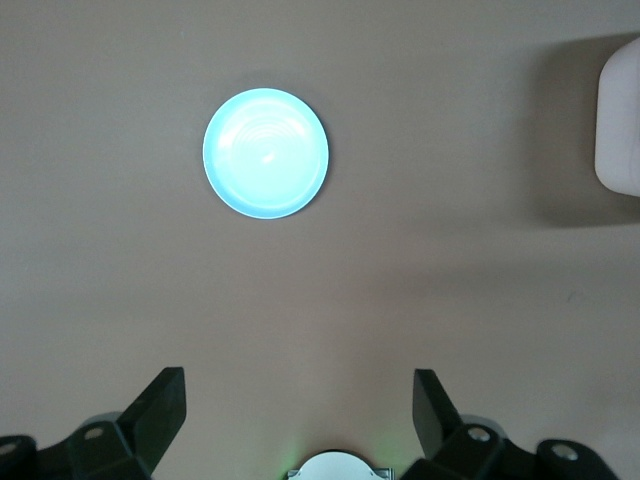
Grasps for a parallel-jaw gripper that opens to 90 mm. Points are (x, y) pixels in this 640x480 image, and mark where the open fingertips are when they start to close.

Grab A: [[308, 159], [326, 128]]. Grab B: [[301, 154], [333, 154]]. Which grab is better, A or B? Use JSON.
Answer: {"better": "B", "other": "slips"}

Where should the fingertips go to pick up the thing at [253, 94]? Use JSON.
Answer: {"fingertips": [[268, 117], [270, 83]]}

